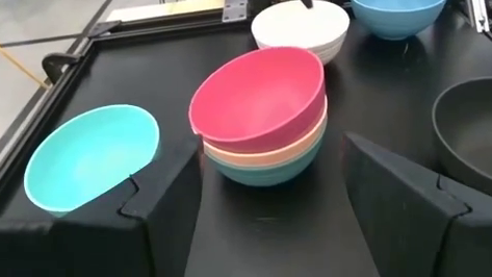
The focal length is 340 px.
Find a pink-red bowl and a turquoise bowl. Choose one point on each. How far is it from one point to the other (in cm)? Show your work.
Pink-red bowl: at (259, 99), depth ≈ 43.5 cm
Turquoise bowl: at (102, 146), depth ≈ 44.1 cm
Gap across the image ≈ 21.5 cm
Depth gap = 44.1 − 43.5 = 0.6 cm
Total distance = √(gap across the image² + depth gap²) = √(21.5² + 0.6²) = 21.5 cm
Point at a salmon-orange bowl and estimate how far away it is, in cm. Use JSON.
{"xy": [274, 157], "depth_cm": 32.4}
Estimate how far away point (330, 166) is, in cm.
40.3
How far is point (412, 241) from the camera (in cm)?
7.0
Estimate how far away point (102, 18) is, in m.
2.981
